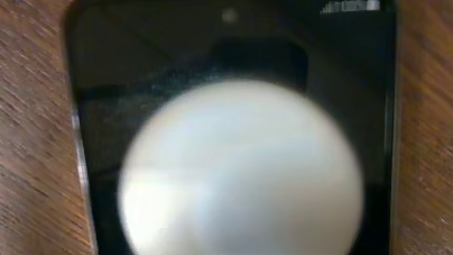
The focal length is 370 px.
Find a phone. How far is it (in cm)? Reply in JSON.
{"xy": [288, 38], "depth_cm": 8.1}
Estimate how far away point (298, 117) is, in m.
0.084
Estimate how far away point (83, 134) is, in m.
0.087
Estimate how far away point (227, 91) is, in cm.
8.3
